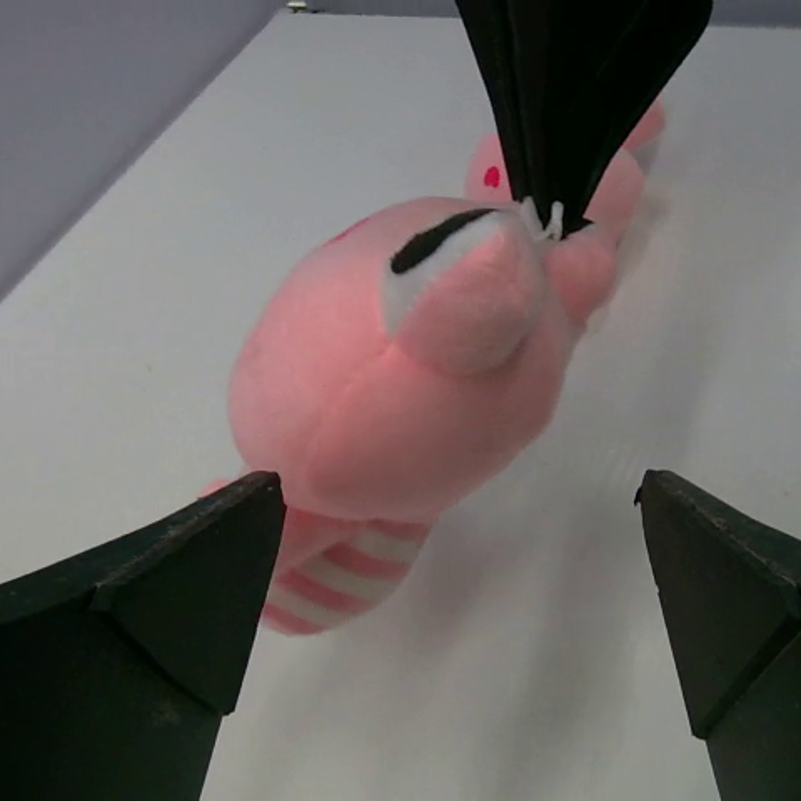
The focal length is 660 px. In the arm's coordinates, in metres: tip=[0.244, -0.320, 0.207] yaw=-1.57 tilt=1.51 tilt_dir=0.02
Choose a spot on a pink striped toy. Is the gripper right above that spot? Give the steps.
Pink striped toy: pixel (401, 357)
Spot straight below the gripper: (566, 681)
Gap right in the image: about -0.010 m
Gap up in the image: about 0.023 m
Image right, in the arm's axes = (cos(yaw), sin(yaw)) = (cos(-1.57), sin(-1.57)) = (0.001, -1.000)
Image up, in the arm's axes = (-sin(yaw), cos(yaw)) = (1.000, 0.001)
Move = gap right * image right + gap up * image up = -0.010 * (0.001, -1.000) + 0.023 * (1.000, 0.001) = (0.023, 0.010) m
New position = tip + move = (0.244, -0.320) + (0.023, 0.010) = (0.267, -0.310) m
Distance to move = sqrt(0.023^2 + 0.010^2) = 0.025 m
Lined up (within 0.02 m)? 0.025 >= 0.02, so no
